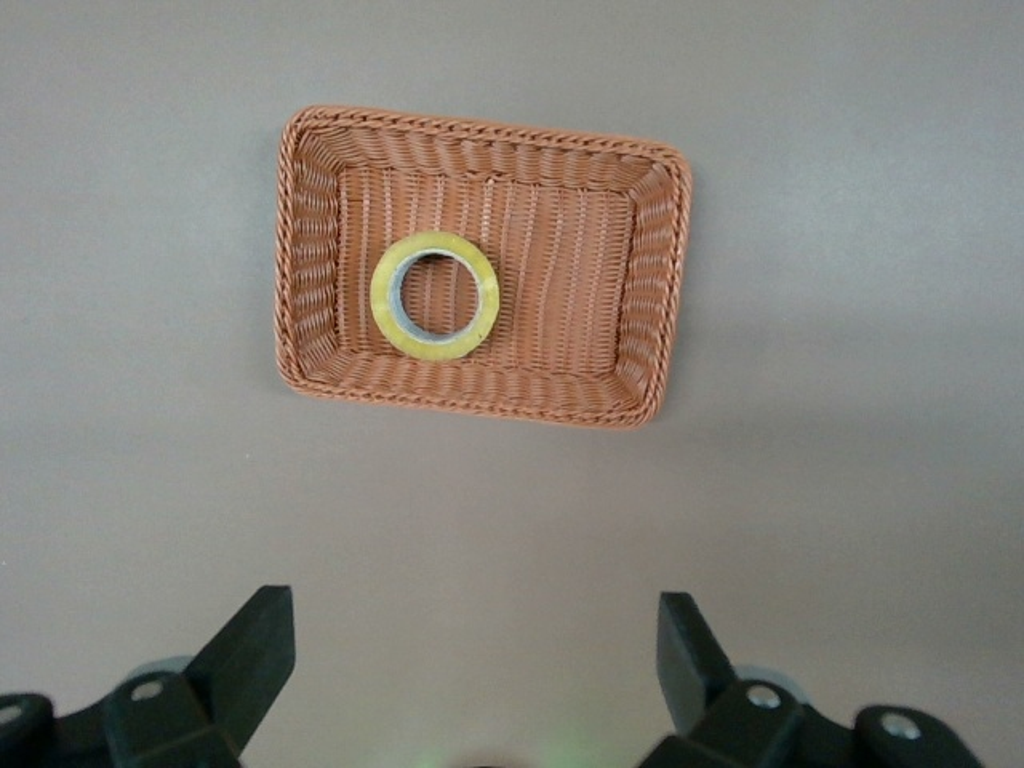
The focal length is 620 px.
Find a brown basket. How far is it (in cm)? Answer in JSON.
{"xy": [578, 216], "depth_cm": 57.5}
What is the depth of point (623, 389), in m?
0.580
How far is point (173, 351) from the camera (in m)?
0.605
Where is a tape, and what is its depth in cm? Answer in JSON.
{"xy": [424, 344], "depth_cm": 55.6}
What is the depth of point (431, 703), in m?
0.676
